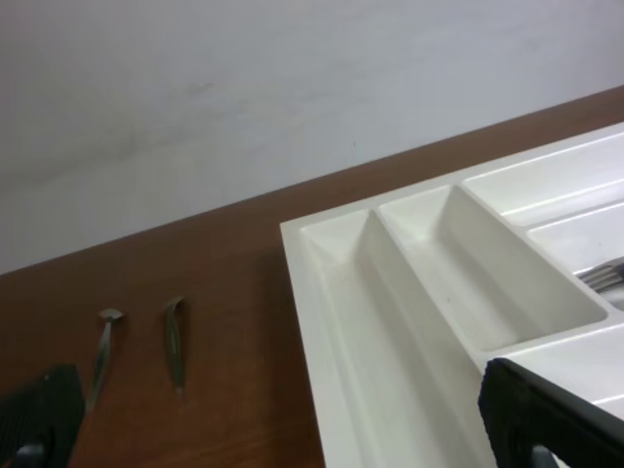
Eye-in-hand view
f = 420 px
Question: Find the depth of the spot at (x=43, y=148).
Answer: 56.0 cm.

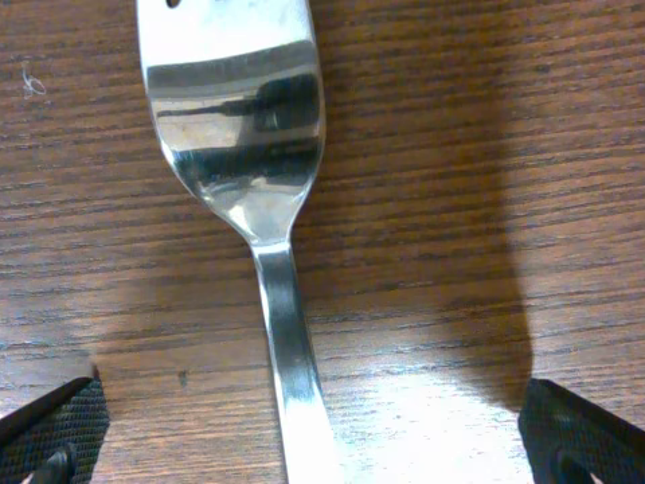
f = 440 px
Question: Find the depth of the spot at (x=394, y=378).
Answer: 9.8 cm.

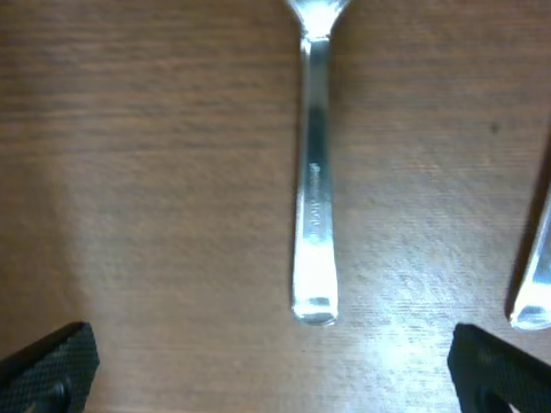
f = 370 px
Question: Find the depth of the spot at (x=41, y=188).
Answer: 15.2 cm.

